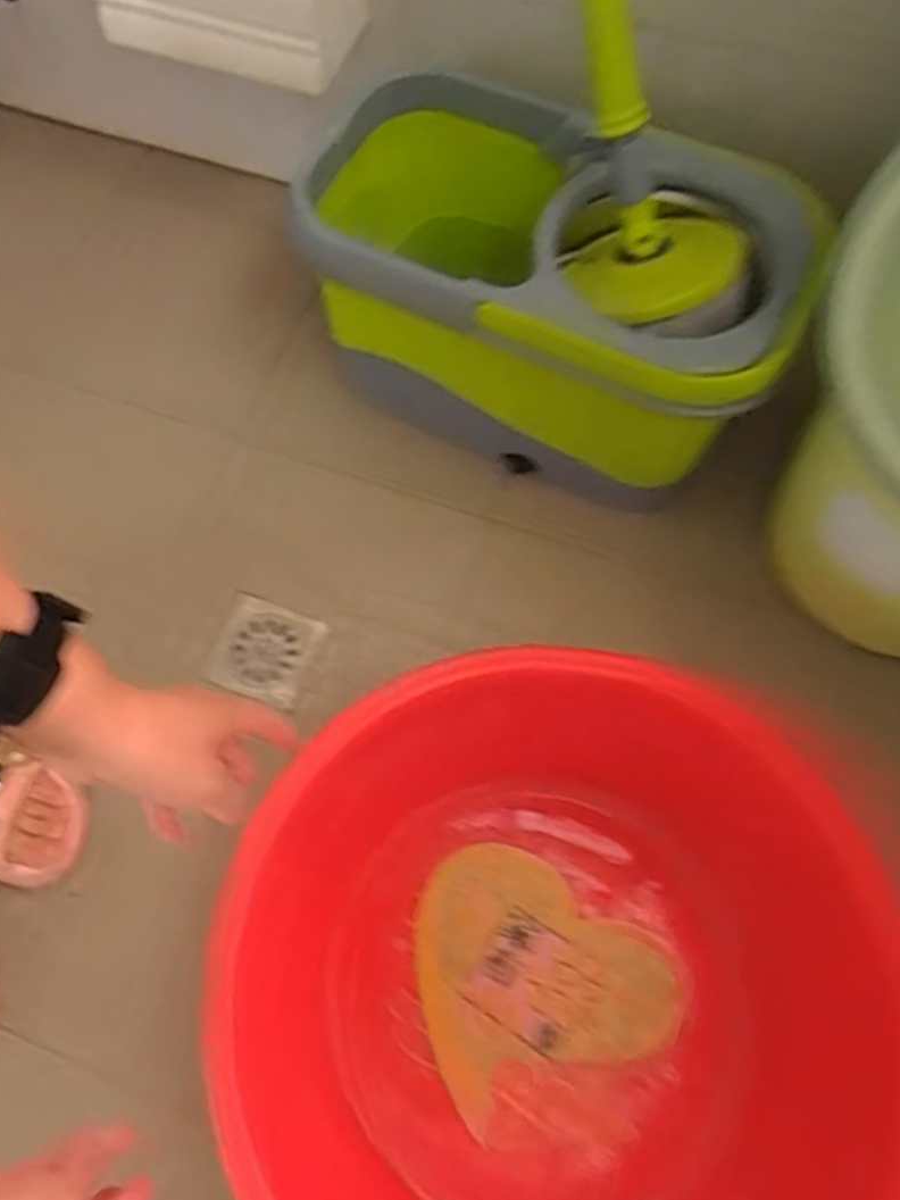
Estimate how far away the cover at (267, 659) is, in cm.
87.6
